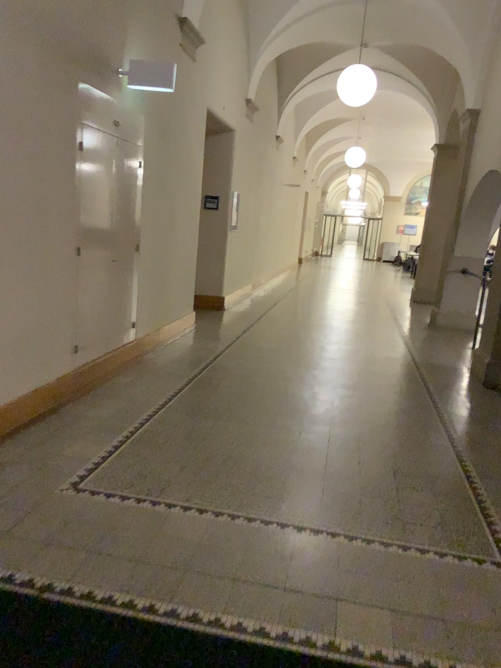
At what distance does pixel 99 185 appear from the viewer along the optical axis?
412 centimetres

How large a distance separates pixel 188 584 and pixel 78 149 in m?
2.90

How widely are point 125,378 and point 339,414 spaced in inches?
70.7

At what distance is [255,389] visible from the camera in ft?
15.0

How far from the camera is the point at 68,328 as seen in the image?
3.88 m

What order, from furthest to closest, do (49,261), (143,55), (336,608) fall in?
(143,55) → (49,261) → (336,608)

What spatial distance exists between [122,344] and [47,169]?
1899 mm

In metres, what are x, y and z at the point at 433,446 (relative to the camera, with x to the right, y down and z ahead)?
(1.23, 0.80, 3.71)

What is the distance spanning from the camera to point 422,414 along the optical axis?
14.3 ft

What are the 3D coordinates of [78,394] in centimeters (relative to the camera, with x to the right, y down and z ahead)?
(-127, 50, 411)

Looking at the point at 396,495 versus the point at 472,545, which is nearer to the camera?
the point at 472,545

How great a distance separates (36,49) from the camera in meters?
3.15

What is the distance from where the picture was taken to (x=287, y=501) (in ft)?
9.19

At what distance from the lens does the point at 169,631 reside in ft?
6.09

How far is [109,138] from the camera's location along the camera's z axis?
4.22 metres

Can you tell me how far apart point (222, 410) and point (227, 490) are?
121 centimetres

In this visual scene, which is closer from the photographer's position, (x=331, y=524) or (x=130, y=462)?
(x=331, y=524)

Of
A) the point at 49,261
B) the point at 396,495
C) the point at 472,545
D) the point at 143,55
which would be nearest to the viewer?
the point at 472,545

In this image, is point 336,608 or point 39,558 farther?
point 39,558

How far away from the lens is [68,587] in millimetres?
2027

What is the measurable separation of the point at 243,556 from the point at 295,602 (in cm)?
33

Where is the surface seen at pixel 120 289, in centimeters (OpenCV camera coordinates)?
(-111, -32, 473)

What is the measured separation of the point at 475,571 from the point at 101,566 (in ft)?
5.09
